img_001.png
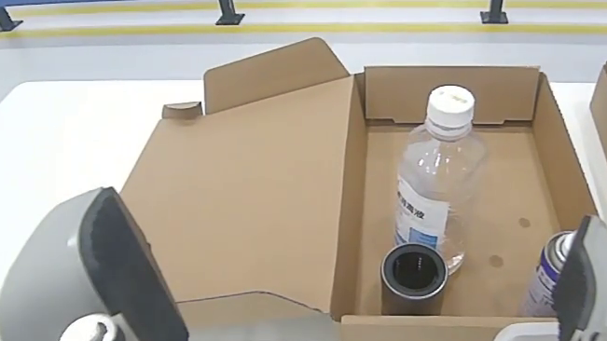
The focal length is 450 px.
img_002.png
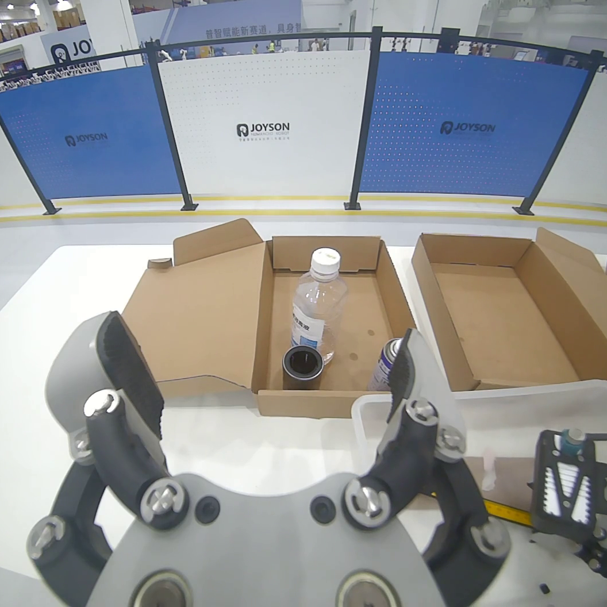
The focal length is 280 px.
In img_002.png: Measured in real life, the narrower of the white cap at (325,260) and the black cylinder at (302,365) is the white cap.
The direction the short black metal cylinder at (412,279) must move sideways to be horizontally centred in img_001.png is left.
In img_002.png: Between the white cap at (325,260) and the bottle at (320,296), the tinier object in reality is the white cap.
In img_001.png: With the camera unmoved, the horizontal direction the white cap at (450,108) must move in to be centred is left.
